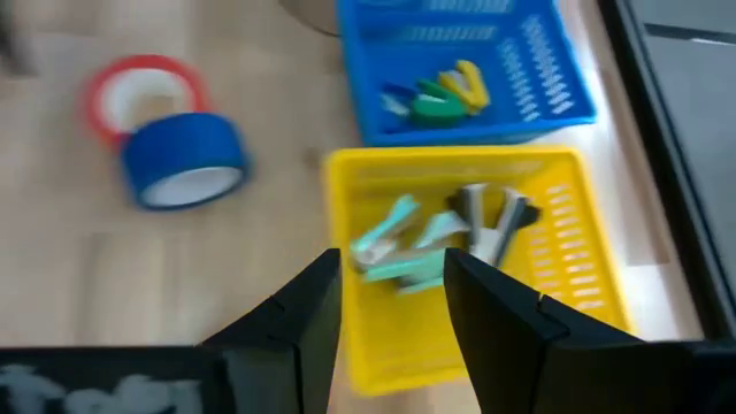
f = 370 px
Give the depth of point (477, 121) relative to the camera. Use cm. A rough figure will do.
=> Depth: 28 cm.
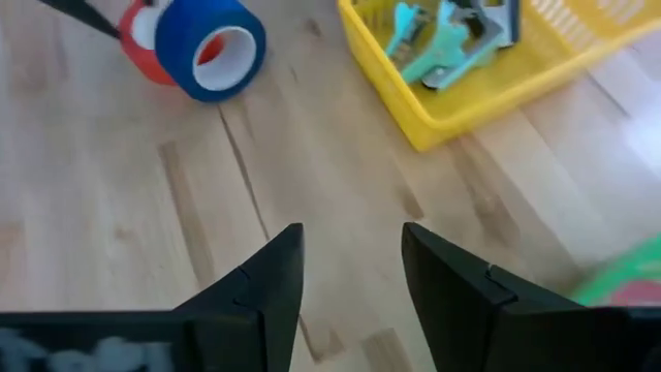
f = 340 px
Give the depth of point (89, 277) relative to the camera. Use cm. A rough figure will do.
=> Depth: 19 cm.
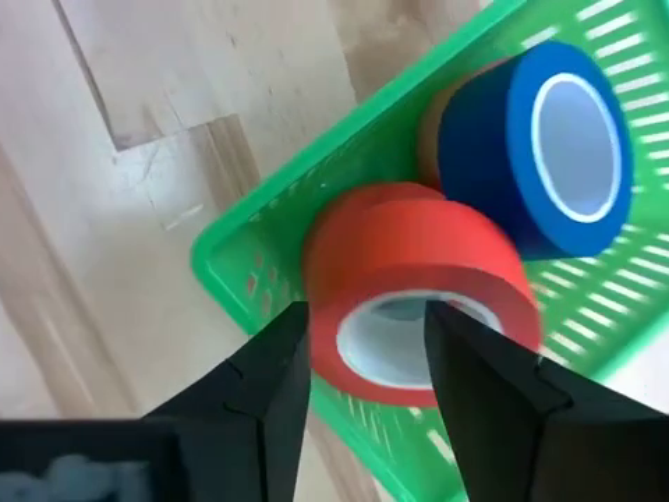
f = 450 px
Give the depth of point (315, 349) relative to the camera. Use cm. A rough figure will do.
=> Depth: 12 cm.
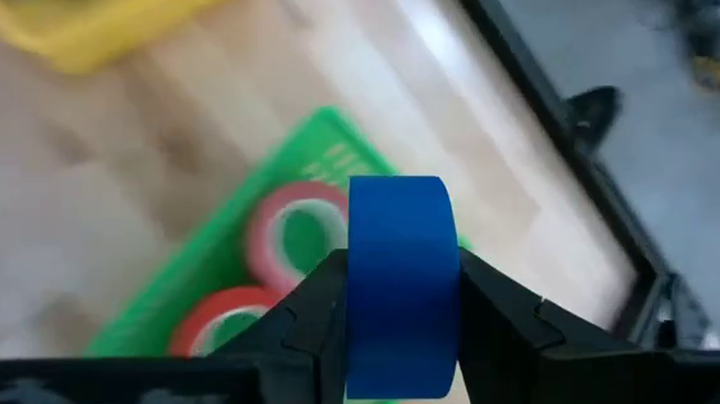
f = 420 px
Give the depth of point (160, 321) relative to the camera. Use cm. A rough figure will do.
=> Depth: 20 cm.
